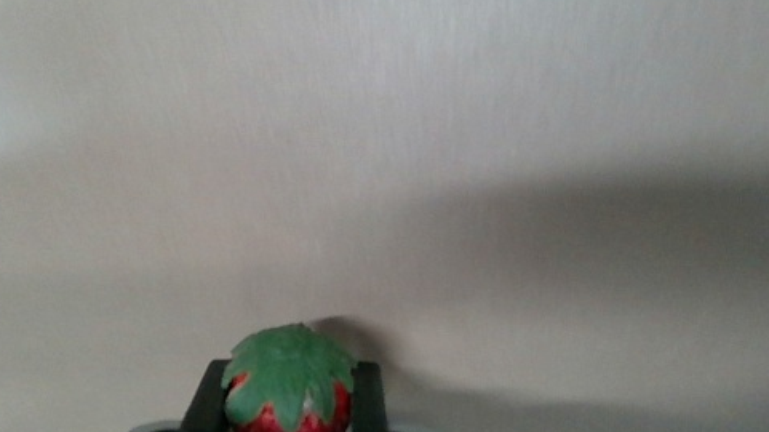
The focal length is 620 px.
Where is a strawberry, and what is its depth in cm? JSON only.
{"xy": [286, 380], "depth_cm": 13.5}
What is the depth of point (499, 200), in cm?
14.4
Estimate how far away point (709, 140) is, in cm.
12.6
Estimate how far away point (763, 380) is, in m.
0.128
